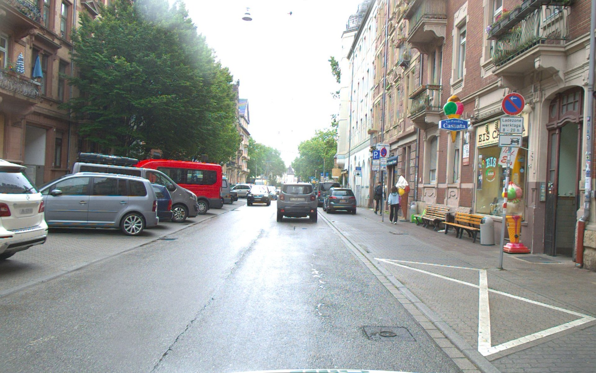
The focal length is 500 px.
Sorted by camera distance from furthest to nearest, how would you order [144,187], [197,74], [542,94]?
[197,74] > [144,187] > [542,94]

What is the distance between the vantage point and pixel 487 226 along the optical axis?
13.9 metres

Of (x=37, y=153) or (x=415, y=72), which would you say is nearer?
(x=415, y=72)

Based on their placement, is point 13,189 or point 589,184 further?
point 589,184

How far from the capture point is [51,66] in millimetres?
28715

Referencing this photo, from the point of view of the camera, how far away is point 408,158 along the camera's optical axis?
2578 centimetres

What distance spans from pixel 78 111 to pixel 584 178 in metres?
26.8

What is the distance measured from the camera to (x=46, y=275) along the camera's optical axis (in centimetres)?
817

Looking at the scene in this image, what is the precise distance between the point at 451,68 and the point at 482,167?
4977mm

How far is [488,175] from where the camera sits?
51.1 feet

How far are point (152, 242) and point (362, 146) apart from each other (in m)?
32.1

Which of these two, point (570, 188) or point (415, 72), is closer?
point (570, 188)

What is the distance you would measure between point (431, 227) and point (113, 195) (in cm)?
1153

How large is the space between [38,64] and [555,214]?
2668cm

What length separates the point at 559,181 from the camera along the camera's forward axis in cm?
1181

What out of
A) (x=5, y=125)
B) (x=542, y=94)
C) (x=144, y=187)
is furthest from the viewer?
(x=5, y=125)

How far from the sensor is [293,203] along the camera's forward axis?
2123 centimetres

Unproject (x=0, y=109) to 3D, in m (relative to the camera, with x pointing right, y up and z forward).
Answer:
(-14.27, 3.32, 23.68)

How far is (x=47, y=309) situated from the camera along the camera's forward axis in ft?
20.0

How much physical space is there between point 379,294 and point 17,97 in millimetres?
21937

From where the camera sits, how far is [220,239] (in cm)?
1384

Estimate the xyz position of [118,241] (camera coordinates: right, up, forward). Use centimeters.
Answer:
(-480, -143, 1303)

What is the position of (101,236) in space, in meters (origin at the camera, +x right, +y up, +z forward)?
(-5.55, -1.37, 13.77)
